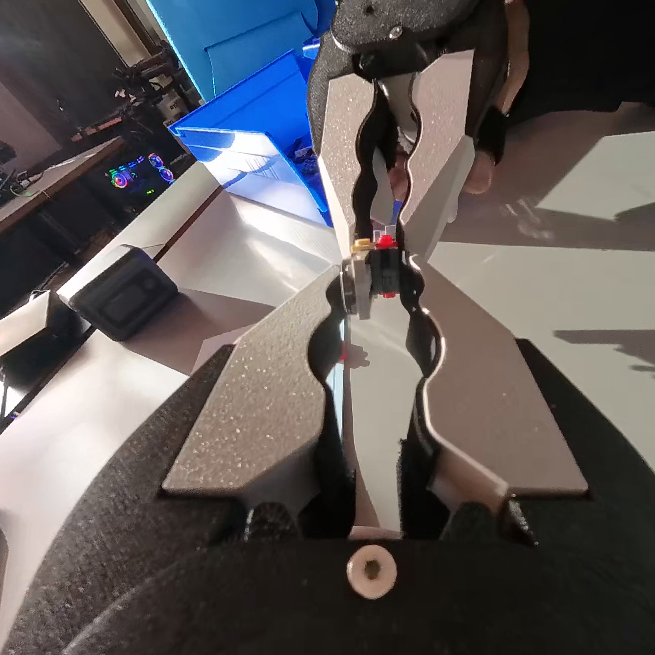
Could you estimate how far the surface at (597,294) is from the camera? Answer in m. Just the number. 0.199
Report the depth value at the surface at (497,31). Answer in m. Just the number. 0.147
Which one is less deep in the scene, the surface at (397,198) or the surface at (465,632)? surface at (465,632)
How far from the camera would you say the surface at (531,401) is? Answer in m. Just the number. 0.076
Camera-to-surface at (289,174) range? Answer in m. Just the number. 0.342
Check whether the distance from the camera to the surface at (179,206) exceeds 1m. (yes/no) no
